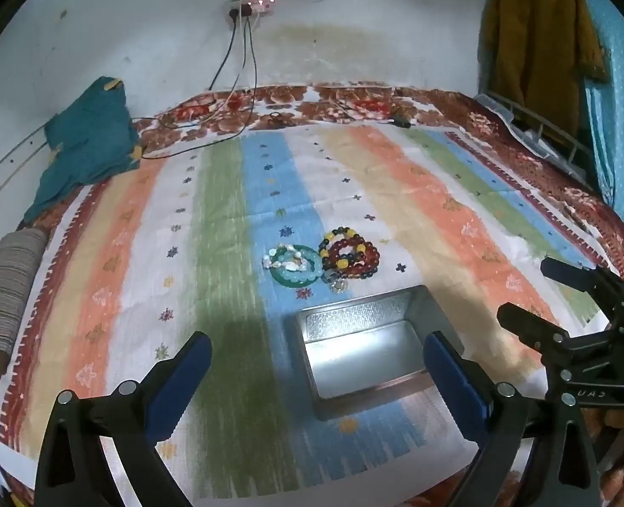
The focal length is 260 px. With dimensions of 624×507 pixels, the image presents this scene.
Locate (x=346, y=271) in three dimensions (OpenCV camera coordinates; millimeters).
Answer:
(47, 24, 357)

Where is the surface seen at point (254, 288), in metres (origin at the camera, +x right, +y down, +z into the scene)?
(-0.075, 0.045, 0.332)

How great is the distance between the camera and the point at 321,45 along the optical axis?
0.80 m

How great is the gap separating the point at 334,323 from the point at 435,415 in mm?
147

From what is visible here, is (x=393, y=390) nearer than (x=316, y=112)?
Yes

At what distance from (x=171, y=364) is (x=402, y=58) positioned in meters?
1.30

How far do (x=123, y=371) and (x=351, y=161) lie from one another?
1.955ft

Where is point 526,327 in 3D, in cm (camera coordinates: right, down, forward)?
(12.5, 4.2, 11.0)

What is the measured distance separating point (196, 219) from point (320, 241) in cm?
22.7

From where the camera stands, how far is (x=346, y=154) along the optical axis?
611 millimetres

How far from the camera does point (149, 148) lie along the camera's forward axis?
0.69 m

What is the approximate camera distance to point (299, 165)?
0.56m

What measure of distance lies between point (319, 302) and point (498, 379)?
247 mm

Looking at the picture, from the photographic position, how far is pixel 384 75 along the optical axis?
93.4 cm

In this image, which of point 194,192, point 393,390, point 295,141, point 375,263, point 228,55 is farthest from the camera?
point 228,55

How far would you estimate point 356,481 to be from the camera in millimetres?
160

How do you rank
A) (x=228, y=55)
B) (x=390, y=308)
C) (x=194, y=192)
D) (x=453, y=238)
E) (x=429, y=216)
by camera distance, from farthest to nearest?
(x=228, y=55), (x=194, y=192), (x=429, y=216), (x=453, y=238), (x=390, y=308)

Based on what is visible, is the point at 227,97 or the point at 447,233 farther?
the point at 227,97

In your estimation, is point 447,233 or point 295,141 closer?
point 447,233

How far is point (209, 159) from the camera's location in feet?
1.95

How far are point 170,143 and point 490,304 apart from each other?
913 millimetres

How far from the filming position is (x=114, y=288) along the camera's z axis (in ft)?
1.05

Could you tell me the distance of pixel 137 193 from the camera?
503 mm
